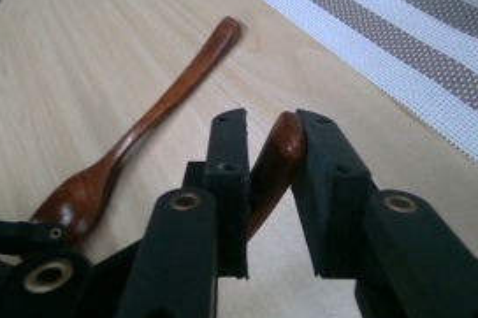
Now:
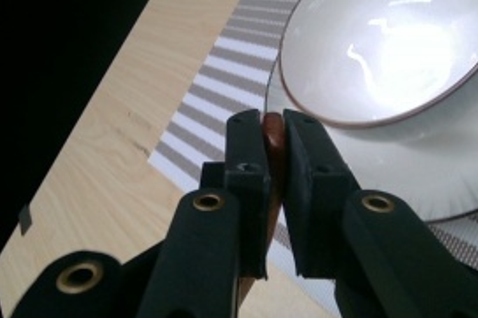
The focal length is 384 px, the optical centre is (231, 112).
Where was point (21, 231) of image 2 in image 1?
out of view
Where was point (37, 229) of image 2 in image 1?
[6, 6]
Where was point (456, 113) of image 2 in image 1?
out of view
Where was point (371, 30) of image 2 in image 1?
out of view
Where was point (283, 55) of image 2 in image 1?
out of view
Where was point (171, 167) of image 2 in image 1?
out of view
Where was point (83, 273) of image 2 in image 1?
on the gripper
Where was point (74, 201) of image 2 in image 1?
out of view
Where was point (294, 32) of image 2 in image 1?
out of view
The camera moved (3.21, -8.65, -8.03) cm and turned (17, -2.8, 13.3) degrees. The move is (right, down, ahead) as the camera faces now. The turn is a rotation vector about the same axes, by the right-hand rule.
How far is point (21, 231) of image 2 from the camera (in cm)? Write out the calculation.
In image 1: out of view, so can't triangulate
Estimated depth ≈ 51.5 cm
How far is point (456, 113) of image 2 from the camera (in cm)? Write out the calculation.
In image 1: out of view, so can't triangulate
Estimated depth ≈ 16.6 cm
